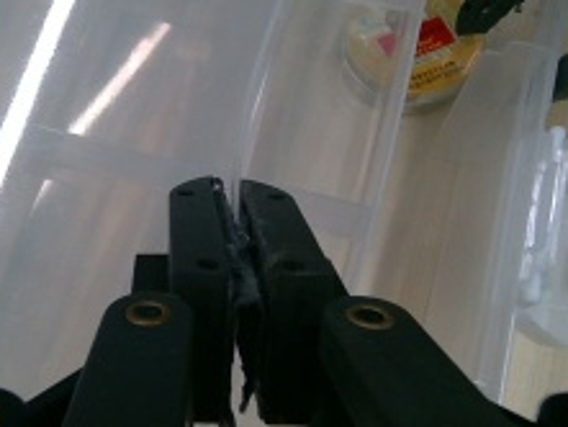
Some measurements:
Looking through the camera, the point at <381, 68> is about 31.3 centimeters away.
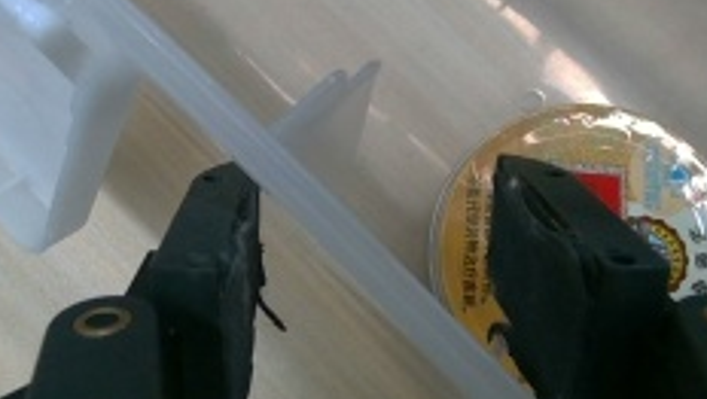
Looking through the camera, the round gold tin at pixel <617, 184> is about 15.2 centimeters away.
